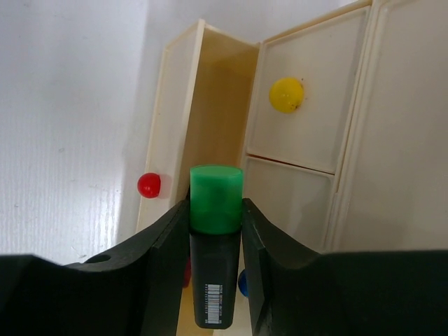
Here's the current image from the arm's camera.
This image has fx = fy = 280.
[request] Nearer to the end effector: the yellow knob near [286, 94] or the green cap near [216, 199]?
[reply] green cap
